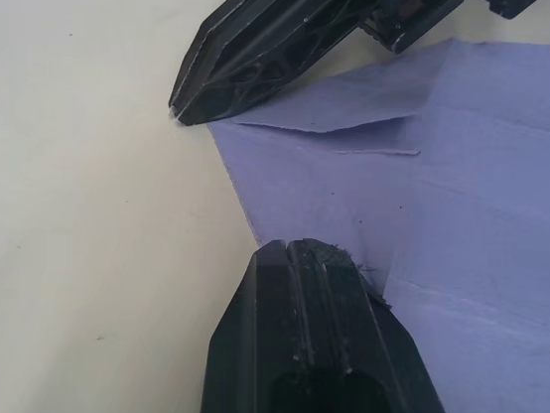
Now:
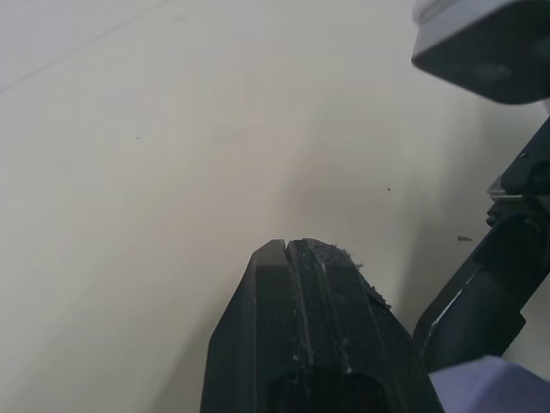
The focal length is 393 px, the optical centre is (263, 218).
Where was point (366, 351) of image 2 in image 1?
on the gripper
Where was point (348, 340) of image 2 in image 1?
on the gripper
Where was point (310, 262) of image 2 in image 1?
on the gripper
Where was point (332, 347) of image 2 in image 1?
on the gripper
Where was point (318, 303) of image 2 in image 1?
on the gripper
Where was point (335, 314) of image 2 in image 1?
on the gripper
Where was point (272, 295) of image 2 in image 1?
on the gripper
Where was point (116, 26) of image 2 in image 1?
out of view
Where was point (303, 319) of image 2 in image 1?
on the gripper
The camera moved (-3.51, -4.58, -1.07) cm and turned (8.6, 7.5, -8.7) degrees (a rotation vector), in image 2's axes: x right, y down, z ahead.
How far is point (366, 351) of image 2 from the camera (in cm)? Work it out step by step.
Same point in image 1: it moves with the camera, so can't triangulate
Estimated depth ≈ 5.9 cm
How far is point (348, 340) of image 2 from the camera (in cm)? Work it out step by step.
Same point in image 1: it moves with the camera, so can't triangulate
Estimated depth ≈ 6.0 cm
